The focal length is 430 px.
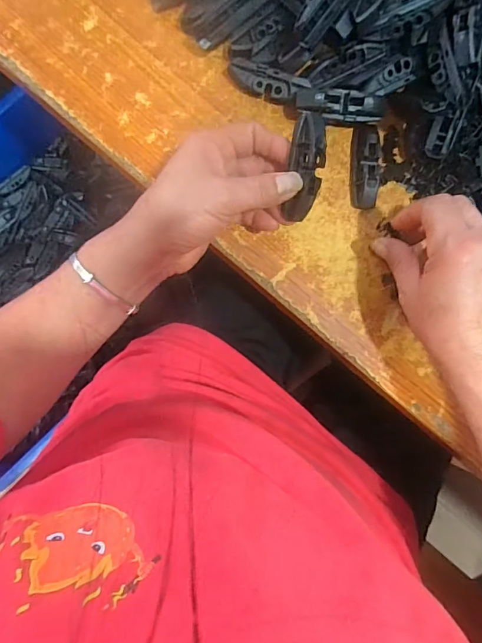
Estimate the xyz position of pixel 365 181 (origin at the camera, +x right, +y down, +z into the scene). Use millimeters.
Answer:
(105, -118, 359)

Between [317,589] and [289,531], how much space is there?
1.29 inches

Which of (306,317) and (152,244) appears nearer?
(152,244)

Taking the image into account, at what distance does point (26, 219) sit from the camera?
0.730 metres

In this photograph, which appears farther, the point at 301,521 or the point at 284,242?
the point at 284,242

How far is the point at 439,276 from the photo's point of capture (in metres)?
0.284

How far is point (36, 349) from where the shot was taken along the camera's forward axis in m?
0.282

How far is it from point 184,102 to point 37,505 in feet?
1.051

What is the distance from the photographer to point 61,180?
0.729 meters

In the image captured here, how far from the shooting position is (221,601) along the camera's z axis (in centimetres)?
18.4

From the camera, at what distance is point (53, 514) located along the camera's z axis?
0.670 ft

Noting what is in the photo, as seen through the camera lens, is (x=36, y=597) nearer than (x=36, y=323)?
Yes

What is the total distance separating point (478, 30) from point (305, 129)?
0.159 meters

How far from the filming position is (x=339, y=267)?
14.61 inches

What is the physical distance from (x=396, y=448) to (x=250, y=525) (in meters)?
0.309

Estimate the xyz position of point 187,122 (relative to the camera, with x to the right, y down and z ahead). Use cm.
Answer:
(-4.5, -16.9, 36.2)

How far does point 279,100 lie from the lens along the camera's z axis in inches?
14.27

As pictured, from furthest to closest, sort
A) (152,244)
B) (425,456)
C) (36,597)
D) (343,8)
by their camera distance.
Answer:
1. (425,456)
2. (343,8)
3. (152,244)
4. (36,597)

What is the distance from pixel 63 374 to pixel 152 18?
0.306 m

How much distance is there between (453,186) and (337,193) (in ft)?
0.320

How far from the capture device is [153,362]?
0.432 meters

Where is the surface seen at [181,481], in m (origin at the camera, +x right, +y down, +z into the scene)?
(-0.033, 0.090, 0.241)

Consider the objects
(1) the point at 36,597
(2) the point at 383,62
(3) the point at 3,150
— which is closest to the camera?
(1) the point at 36,597
